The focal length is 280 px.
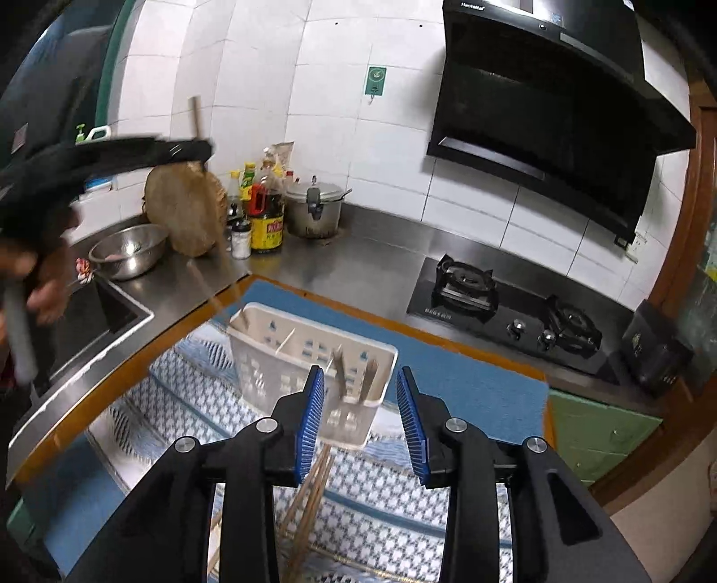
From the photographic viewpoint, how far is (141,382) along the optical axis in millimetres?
341

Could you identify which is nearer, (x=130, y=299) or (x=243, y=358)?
(x=243, y=358)

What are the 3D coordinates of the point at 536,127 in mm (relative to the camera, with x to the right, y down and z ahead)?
(598, -593, 630)

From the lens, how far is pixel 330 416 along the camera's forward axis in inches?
12.26

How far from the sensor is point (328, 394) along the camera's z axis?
0.939 ft

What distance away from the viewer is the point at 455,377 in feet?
1.521

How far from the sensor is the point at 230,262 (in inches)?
30.11

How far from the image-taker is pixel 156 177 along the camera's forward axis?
2.087ft

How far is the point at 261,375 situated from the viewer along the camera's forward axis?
309 millimetres

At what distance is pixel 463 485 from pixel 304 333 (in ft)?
0.965

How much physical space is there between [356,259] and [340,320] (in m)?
0.399

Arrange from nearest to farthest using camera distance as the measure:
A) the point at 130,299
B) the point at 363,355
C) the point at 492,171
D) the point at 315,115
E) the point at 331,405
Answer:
1. the point at 331,405
2. the point at 363,355
3. the point at 130,299
4. the point at 492,171
5. the point at 315,115

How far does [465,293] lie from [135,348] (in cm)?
86.4

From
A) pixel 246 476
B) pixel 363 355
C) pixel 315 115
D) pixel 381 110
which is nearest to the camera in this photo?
pixel 246 476

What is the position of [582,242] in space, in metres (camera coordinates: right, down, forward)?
(0.892, -0.248, 0.803)

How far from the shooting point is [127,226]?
0.693 m

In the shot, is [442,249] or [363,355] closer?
[363,355]

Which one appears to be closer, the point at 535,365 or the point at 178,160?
the point at 178,160

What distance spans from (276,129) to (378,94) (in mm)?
442

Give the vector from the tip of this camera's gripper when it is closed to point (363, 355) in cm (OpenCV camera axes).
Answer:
(0.7, 2.3, 19.5)

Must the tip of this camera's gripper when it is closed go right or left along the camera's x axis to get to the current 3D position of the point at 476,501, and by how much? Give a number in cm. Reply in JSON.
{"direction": "right", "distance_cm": 2.8}

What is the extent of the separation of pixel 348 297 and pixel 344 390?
43.9 centimetres

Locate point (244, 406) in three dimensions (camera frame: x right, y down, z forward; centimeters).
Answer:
(-16.6, 14.8, 36.4)

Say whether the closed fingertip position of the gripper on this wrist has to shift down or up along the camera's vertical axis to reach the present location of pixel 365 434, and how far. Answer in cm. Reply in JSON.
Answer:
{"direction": "down", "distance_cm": 12.8}

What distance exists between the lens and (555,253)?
2.860 feet

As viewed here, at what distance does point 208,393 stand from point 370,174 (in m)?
0.950

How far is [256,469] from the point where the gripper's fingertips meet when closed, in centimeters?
7.3
